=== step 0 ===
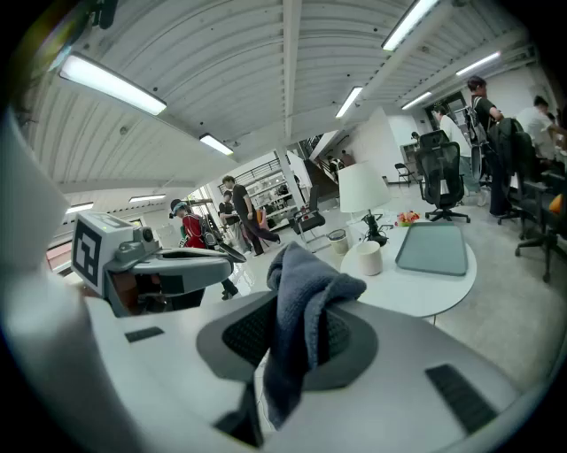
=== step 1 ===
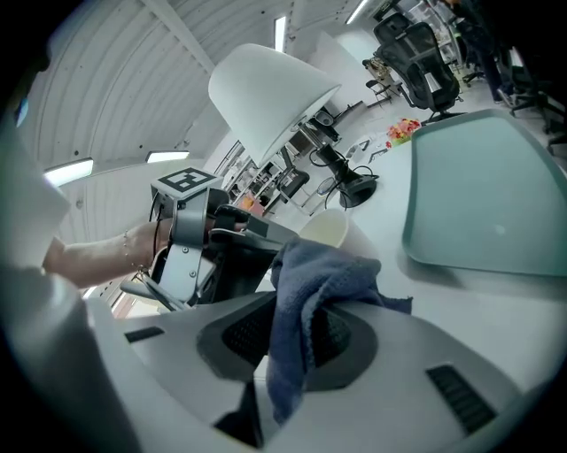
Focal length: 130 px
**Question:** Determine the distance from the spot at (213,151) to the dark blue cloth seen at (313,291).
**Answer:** 4.81 meters

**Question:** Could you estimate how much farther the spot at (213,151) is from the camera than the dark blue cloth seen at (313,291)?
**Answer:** 3.48 meters

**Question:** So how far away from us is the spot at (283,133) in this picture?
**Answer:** 0.15 meters

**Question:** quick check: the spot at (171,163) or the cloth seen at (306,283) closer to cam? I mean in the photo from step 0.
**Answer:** the cloth seen at (306,283)

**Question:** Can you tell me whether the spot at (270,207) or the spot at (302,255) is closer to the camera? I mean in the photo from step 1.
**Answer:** the spot at (302,255)

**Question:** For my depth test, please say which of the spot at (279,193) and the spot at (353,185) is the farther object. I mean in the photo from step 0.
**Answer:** the spot at (279,193)

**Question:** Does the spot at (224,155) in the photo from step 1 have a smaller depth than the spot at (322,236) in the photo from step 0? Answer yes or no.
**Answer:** no

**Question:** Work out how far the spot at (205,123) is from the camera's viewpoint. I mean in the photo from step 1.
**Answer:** 2.37 meters

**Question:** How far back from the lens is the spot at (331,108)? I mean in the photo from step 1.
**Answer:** 3.83 meters

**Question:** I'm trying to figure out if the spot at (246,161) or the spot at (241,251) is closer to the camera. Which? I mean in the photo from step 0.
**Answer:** the spot at (241,251)

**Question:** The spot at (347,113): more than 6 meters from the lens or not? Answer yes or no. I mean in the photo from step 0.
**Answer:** no

